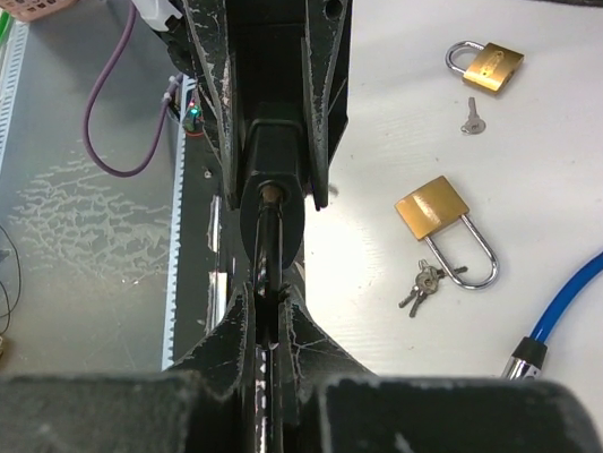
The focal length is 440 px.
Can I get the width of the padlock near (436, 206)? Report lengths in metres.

0.048 metres

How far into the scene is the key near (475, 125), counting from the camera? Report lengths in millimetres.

456 millimetres

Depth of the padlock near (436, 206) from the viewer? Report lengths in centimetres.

43.2 centimetres

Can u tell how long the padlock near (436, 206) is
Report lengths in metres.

0.112 metres

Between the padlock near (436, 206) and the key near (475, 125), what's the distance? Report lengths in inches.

4.0 inches

